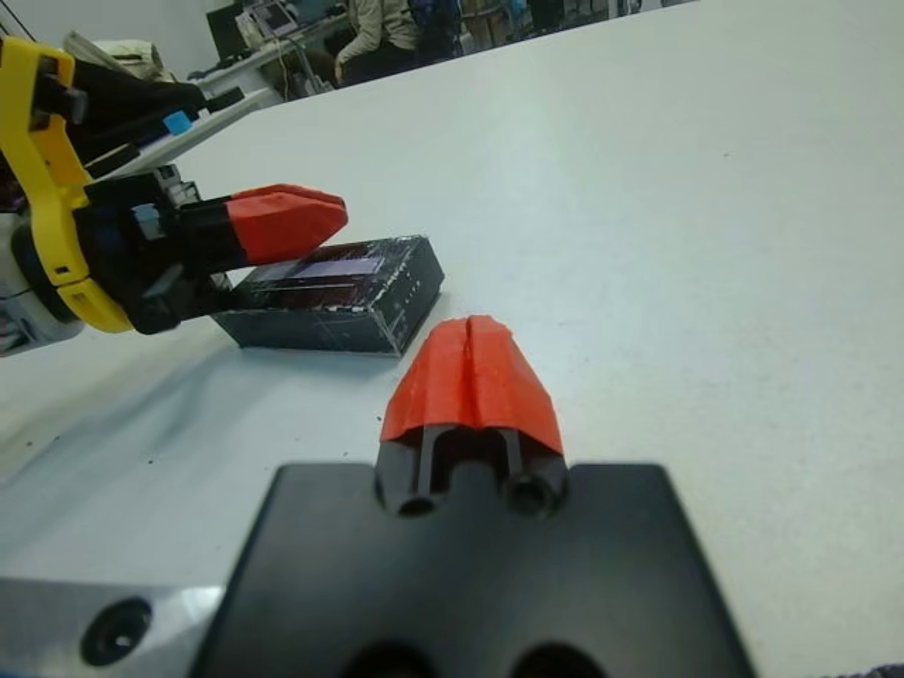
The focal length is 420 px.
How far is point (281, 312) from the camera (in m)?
0.194
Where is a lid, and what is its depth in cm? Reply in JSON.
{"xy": [339, 288], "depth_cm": 18.9}
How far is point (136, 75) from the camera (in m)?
1.048
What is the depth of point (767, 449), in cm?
11.3
